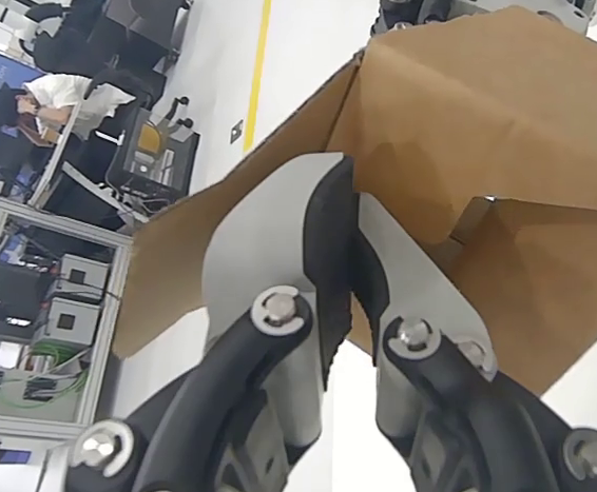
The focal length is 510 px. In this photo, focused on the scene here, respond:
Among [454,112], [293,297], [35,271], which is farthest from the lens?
[35,271]

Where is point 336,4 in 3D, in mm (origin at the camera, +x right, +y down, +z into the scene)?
(179, -1153, 2310)

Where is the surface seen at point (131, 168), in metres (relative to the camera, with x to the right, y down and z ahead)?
(-0.971, -0.456, 2.988)

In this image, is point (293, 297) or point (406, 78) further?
point (406, 78)

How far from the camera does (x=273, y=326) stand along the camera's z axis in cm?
8.9

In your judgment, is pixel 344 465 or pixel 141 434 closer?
pixel 141 434

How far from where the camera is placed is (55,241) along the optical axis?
131.38 inches

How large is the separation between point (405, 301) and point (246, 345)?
3.1cm

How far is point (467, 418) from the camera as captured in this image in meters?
0.075

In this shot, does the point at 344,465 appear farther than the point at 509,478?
Yes

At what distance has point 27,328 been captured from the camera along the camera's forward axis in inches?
130.75

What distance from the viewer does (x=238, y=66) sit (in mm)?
3070

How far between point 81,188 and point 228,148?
1.024 metres

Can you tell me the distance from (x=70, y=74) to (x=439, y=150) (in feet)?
12.649

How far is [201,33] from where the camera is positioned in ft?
13.045

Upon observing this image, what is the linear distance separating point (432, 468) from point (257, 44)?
312.6 cm

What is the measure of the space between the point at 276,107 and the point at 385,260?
8.117 ft

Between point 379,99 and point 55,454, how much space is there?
407.2 cm

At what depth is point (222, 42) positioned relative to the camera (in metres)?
3.489

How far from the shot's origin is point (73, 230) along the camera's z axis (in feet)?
10.259

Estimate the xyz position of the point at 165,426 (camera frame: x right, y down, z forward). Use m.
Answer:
(-0.020, 0.027, 0.078)

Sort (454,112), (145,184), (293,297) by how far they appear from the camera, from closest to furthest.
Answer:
(293,297), (454,112), (145,184)

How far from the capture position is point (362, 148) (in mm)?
137
